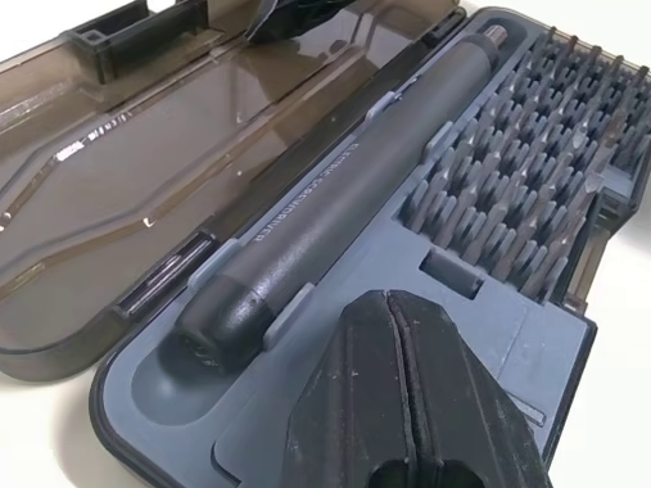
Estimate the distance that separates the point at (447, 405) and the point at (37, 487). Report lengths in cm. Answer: I'd say 7.7 cm.
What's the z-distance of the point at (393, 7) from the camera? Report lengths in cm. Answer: 21.0 cm, roughly.
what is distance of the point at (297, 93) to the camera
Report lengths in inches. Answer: The camera is 6.7 in from the point at (297, 93).
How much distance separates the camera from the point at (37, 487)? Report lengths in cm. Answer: The point at (37, 487) sits about 9.0 cm away.
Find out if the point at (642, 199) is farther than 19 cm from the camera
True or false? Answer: false
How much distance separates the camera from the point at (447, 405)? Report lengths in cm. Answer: Close to 6.1 cm.
